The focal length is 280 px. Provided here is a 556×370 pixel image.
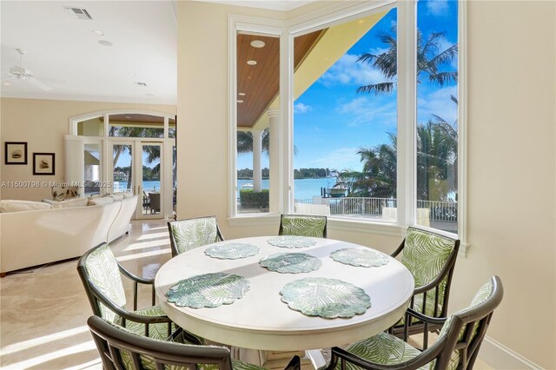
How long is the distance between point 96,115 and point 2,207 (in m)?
4.79

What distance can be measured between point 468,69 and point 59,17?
4776 mm

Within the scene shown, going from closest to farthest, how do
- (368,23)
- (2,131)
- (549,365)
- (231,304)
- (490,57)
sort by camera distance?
1. (231,304)
2. (549,365)
3. (490,57)
4. (368,23)
5. (2,131)

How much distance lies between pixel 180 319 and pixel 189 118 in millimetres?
2376

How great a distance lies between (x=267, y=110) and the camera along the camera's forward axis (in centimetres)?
334

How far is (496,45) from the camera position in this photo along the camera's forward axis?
1824 mm

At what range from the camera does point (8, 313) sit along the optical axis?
2.61 metres

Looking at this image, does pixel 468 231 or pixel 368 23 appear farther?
pixel 368 23

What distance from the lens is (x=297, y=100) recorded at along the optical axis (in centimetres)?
328

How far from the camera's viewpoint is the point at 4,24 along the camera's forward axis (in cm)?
381

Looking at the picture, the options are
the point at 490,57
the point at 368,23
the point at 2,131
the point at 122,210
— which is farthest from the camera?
the point at 2,131

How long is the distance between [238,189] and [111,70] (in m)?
4.40

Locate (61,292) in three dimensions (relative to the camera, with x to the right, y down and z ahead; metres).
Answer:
(-2.41, 1.19, 3.09)

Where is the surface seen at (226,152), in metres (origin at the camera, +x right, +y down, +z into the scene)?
(-0.57, -0.36, 3.07)

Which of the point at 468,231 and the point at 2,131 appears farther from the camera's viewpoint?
the point at 2,131

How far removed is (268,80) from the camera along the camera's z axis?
11.3 feet

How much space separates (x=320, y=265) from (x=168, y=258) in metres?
3.52

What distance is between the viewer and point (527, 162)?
1.65 meters

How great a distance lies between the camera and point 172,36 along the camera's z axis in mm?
4133

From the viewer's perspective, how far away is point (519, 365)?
170 cm

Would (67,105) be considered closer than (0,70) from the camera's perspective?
No

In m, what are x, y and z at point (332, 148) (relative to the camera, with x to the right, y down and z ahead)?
(0.62, -0.41, 3.19)

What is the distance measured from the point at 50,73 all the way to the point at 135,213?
3.89 m
